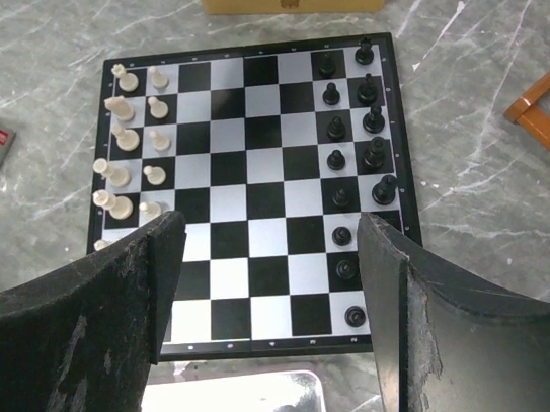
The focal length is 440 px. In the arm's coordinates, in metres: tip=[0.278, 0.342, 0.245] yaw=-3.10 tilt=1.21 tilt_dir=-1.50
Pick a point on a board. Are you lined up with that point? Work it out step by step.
Board: pixel (267, 286)
Spot straight below the gripper: (303, 283)
Offset right in the picture ≈ -0.028 m
Offset up in the picture ≈ -0.003 m
Picture right, in the arm's axes = (cos(yaw), sin(yaw)) = (cos(-3.10), sin(-3.10)) = (-0.999, -0.042)
Picture up, in the arm's axes = (-sin(yaw), cos(yaw)) = (0.042, -0.999)
Move = offset right × picture right + offset up × picture up = -0.028 × (-0.999, -0.042) + (-0.003) × (0.042, -0.999) = (0.028, 0.004) m
Target = tip + move = (0.278, 0.342) + (0.028, 0.004) = (0.306, 0.346) m
Distance to move = √(0.028² + 0.004²) = 0.028 m
Lined up (within 0.02 m)? 0.028 ≥ 0.02, so no
